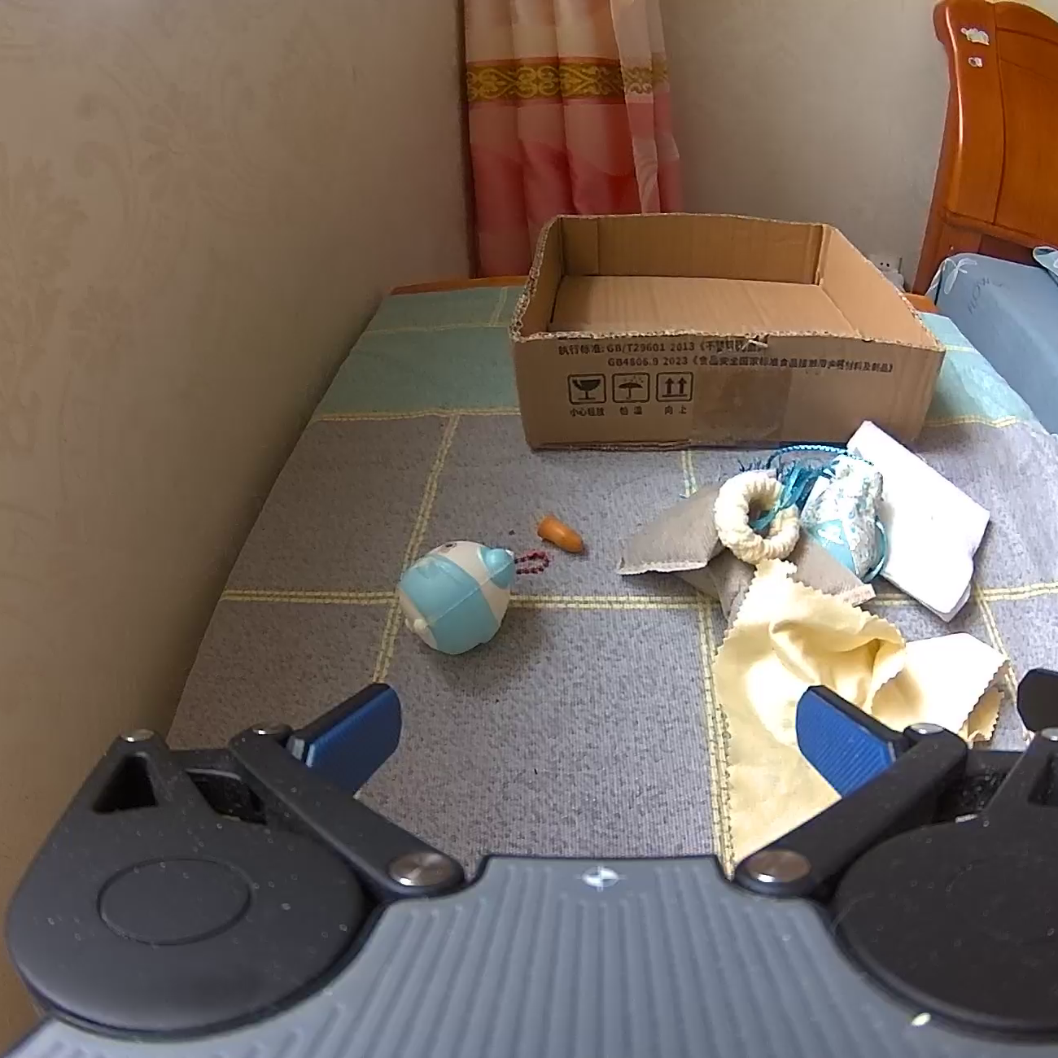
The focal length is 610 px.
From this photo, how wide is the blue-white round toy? approximately 45 mm
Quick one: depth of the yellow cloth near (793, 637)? approximately 224 mm
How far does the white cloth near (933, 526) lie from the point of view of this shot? approximately 272 mm
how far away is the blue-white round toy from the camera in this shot approximately 235 mm
